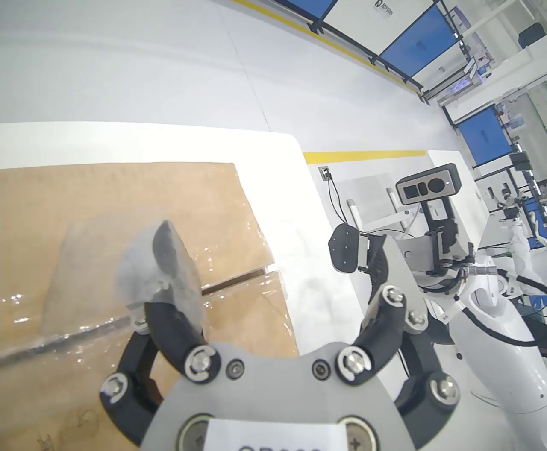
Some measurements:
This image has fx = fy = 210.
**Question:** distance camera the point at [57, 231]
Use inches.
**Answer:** 5.0 inches, roughly.

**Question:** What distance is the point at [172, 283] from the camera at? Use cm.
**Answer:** Depth: 8.1 centimeters.

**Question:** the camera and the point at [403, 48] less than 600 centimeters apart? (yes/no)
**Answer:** yes

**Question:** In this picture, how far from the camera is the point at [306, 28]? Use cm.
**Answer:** Roughly 216.7 centimeters from the viewpoint.

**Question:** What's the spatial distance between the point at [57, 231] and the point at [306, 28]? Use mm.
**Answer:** 3039 millimeters or so.

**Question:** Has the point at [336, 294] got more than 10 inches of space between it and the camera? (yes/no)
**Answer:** yes

